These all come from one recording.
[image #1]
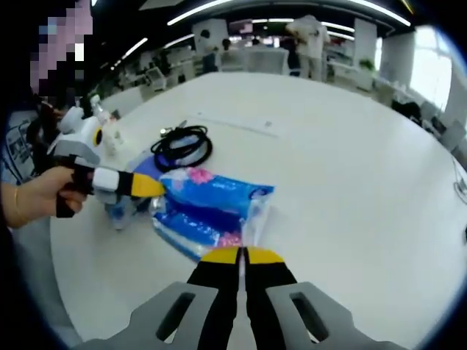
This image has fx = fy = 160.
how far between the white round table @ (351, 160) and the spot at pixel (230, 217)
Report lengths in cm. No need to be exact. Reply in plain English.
Roughly 23 centimeters in a straight line.
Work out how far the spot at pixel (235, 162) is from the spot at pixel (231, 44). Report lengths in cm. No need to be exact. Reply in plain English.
My estimate is 286 centimeters.
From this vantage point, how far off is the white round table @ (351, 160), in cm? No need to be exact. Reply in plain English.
Roughly 22 centimeters.
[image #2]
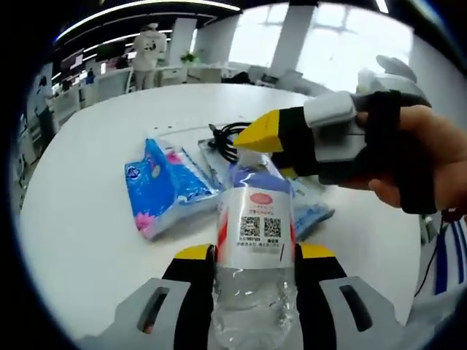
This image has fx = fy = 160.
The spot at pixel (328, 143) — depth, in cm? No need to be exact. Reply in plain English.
9 centimeters from the camera.
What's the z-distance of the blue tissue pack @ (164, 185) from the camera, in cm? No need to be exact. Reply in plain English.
About 16 centimeters from the camera.
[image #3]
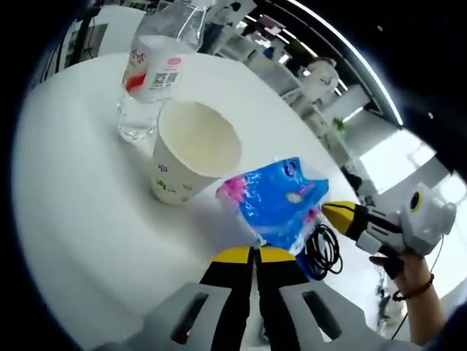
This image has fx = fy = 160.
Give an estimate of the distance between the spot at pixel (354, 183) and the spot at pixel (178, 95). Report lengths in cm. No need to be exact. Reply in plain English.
My estimate is 258 centimeters.
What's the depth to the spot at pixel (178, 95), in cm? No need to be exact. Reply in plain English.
Estimated at 23 centimeters.
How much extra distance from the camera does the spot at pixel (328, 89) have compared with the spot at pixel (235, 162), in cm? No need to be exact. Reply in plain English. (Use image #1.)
The spot at pixel (328, 89) sits 25 centimeters further back.
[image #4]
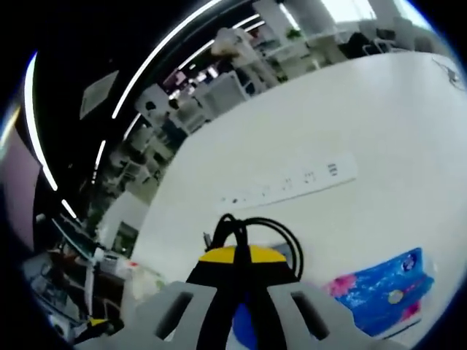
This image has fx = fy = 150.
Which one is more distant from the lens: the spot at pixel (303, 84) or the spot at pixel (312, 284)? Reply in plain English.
the spot at pixel (303, 84)
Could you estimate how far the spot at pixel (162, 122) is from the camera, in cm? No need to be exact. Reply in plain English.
283 centimeters from the camera.
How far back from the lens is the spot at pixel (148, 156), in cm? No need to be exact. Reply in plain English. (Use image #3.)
It's about 14 centimeters away.
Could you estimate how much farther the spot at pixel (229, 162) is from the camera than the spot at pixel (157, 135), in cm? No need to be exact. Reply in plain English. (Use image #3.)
It's 3 centimeters deeper.
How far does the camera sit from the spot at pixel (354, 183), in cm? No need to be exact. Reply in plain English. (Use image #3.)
Looks like 206 centimeters.
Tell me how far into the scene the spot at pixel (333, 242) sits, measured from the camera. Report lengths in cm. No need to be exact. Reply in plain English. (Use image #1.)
It's about 14 centimeters away.
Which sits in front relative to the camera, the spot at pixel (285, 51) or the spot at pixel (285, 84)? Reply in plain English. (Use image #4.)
Should be the spot at pixel (285, 84).
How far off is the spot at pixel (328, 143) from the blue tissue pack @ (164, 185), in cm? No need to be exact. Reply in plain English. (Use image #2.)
Approximately 17 centimeters.
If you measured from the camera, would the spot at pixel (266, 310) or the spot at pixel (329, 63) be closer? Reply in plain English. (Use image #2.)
The spot at pixel (266, 310) sits closer.
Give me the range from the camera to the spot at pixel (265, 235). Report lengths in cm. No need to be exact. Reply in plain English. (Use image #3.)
That's 12 centimeters.
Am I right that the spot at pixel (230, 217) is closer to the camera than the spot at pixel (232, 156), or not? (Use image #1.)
yes
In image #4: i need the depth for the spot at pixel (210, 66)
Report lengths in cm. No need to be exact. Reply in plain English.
Depth: 235 centimeters.
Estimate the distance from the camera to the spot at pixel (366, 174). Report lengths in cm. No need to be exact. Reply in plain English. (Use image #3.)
About 289 centimeters from the camera.
